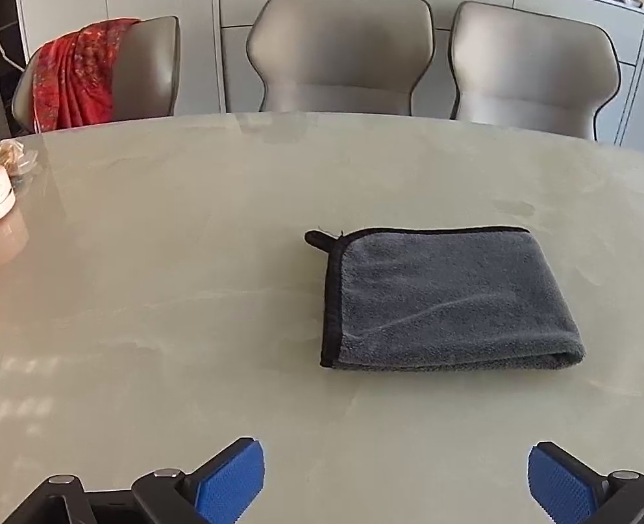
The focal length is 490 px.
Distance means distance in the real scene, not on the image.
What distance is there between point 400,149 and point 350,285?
30.4 cm

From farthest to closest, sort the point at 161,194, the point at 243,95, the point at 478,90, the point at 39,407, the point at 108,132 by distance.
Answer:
the point at 243,95, the point at 478,90, the point at 108,132, the point at 161,194, the point at 39,407

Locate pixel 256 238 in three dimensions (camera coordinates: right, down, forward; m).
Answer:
(-0.063, -0.023, 0.458)

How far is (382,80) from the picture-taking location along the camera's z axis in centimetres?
114.0

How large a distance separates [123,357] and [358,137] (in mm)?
424

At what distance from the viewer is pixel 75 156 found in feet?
2.20

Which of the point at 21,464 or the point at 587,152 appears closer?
the point at 21,464

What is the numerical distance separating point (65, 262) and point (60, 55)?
0.83 meters

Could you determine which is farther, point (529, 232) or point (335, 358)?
point (529, 232)

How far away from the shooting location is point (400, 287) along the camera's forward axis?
14.08 inches

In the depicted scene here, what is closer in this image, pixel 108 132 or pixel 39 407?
pixel 39 407

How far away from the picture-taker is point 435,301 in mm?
344

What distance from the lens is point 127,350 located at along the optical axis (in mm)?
352

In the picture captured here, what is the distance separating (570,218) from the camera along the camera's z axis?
0.48 metres

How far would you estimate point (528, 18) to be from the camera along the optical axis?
105.0 cm

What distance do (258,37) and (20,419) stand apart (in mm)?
1057

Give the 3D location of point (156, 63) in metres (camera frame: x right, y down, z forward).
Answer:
(-0.382, -0.452, 0.984)

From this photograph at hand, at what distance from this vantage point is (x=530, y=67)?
1080mm

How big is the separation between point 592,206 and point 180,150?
1.740ft

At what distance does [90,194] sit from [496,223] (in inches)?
18.96

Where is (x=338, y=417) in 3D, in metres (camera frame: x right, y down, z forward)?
(0.009, 0.098, 0.296)

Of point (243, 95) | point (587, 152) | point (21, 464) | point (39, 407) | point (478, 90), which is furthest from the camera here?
point (243, 95)

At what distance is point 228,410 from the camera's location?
0.30 m
